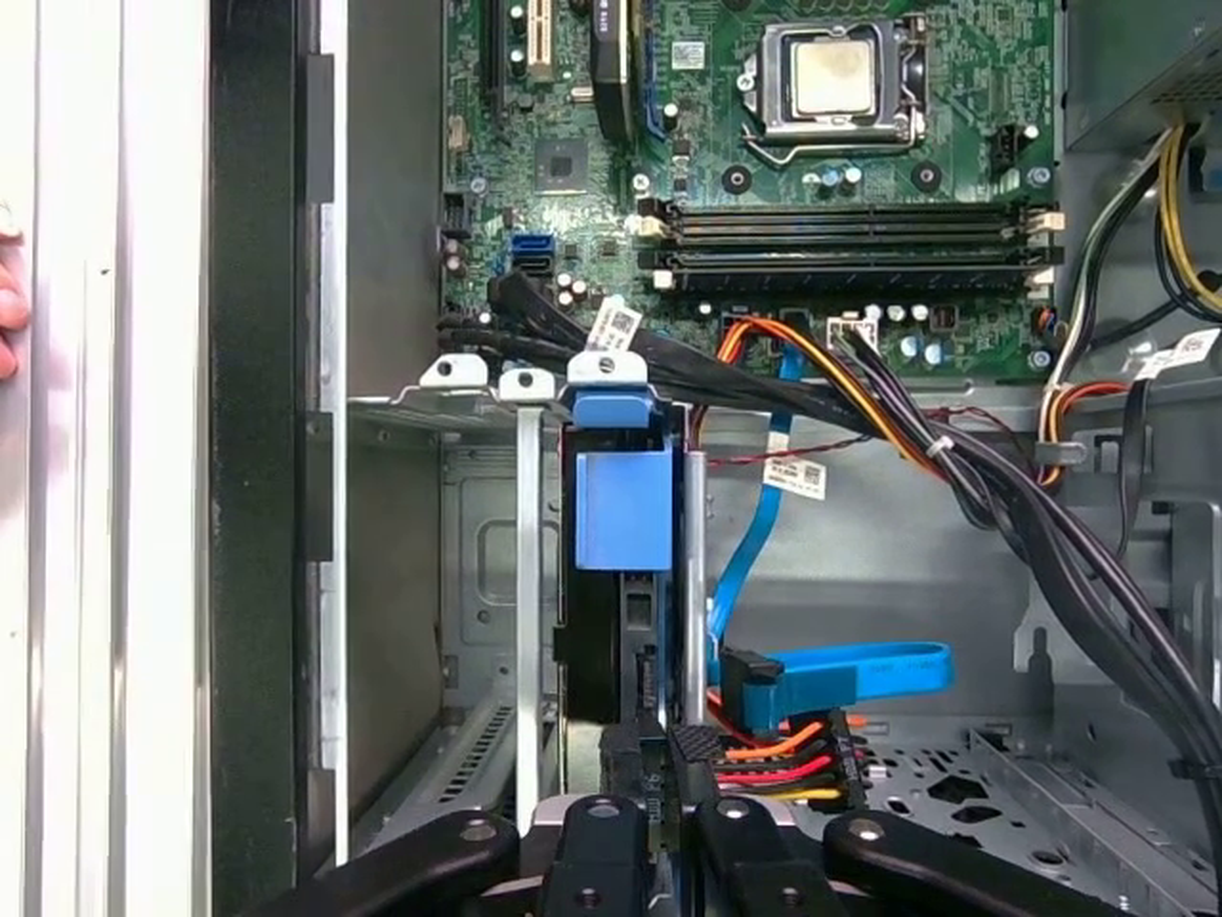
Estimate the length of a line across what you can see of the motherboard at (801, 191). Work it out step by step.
Real size: about 24.6 cm
Opposite edges: (445, 191), (1054, 191)
Size in pixels = 1054 - 445 = 609 px
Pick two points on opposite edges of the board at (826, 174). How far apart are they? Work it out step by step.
Real size: about 24.6 cm
Opposite edges: (445, 174), (1054, 174)
Size in pixels = 1054 - 445 = 609 px
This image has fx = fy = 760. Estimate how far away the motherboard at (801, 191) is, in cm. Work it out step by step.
Distance from the camera = focal length * real size / size in pixels = 760 * 24.6 / 609 = 30.7 cm
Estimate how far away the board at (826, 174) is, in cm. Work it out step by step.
Distance from the camera = focal length * real size / size in pixels = 760 * 24.6 / 609 = 30.7 cm
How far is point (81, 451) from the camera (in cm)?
34.7
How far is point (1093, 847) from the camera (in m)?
0.218
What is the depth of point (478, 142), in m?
0.315
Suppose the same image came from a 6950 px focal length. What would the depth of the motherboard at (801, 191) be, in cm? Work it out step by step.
Distance from the camera = focal length * real size / size in pixels = 6950 * 24.6 / 609 = 280.7 cm
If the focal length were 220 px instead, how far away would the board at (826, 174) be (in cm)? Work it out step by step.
Distance from the camera = focal length * real size / size in pixels = 220 * 24.6 / 609 = 8.9 cm
